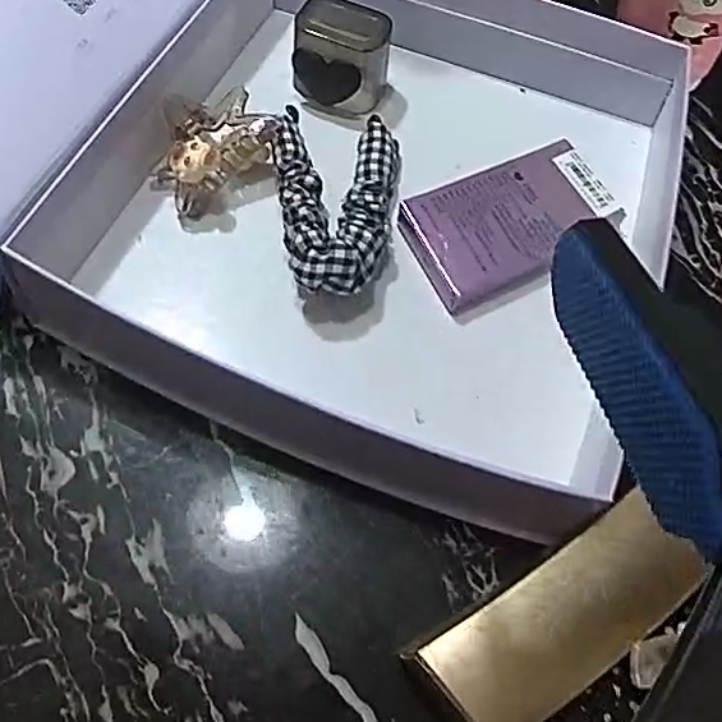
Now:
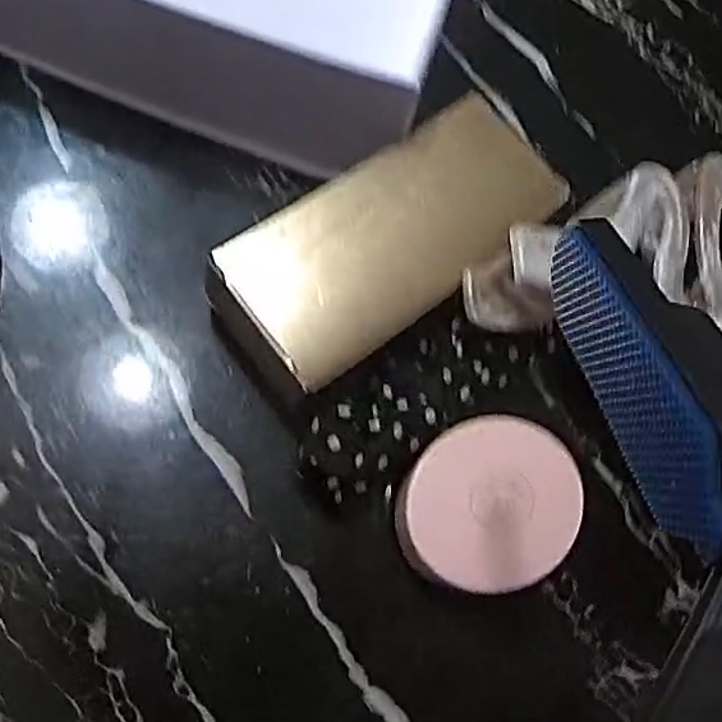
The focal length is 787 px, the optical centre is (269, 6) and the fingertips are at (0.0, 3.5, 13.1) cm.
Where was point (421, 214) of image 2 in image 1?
[598, 603]
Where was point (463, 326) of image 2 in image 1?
[626, 686]
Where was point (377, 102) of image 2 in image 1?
[569, 505]
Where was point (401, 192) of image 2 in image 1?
[584, 581]
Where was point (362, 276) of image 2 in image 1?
[544, 654]
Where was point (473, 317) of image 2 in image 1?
[637, 680]
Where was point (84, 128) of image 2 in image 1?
[276, 477]
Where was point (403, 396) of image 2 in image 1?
out of view
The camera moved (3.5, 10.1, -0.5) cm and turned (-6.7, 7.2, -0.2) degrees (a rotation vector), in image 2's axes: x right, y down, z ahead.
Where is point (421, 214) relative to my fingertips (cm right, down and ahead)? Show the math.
Same point in image 1: (598, 603)
Lens distortion: too large to triangulate
Depth ≈ 20.9 cm
Right of the camera ≈ 4.2 cm
Down from the camera ≈ 5.7 cm
From the fingertips = (right, down, depth) − fingertips = (4.2, 5.7, 20.9) − (0.0, 3.5, 13.1) = (4.2, 2.2, 7.8) cm
Between the fingers? no
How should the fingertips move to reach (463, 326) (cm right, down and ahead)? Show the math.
Same point in image 1: (626, 686)
Lens distortion: too large to triangulate
Depth ≈ 20.6 cm
Right of the camera ≈ 5.5 cm
Down from the camera ≈ 9.1 cm
From the fingertips = (right, down, depth) − fingertips = (5.5, 9.1, 20.6) − (0.0, 3.5, 13.1) = (5.5, 5.6, 7.5) cm
Between the fingers? no
